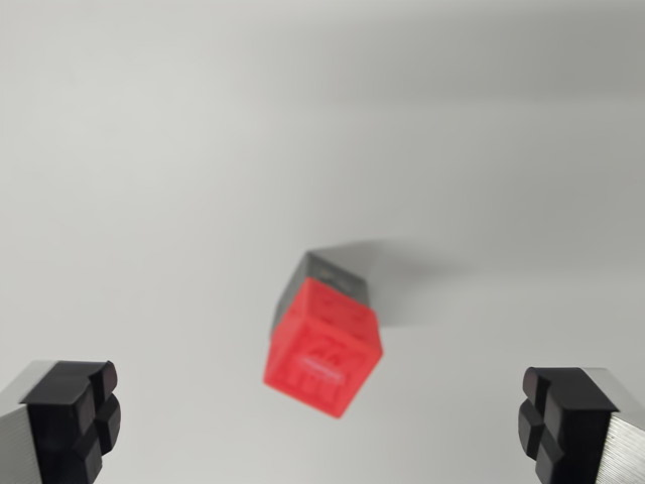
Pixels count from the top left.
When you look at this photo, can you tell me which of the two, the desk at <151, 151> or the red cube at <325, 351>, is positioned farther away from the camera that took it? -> the desk
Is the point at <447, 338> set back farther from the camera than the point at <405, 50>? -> yes
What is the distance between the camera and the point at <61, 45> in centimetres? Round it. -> 35 cm
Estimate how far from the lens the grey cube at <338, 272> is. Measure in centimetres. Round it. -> 39 cm
